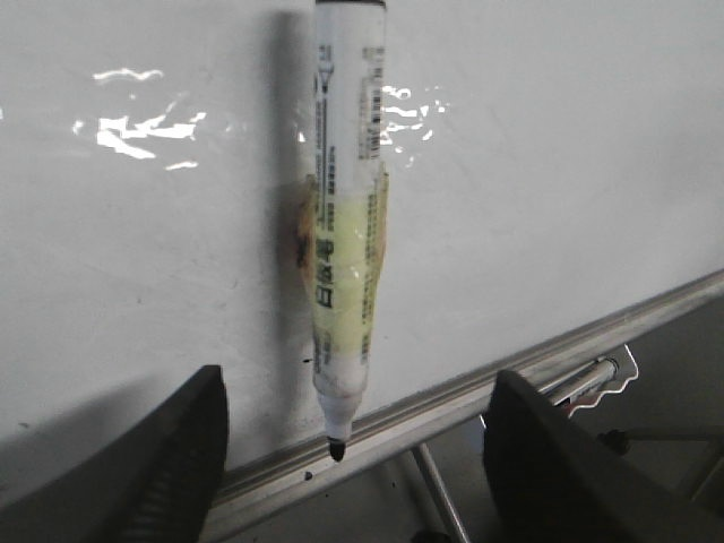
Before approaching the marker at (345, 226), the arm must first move 0.3 centimetres left and 3.2 centimetres up.
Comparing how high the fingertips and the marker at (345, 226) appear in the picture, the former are lower.
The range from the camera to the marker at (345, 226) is 12.8 centimetres.
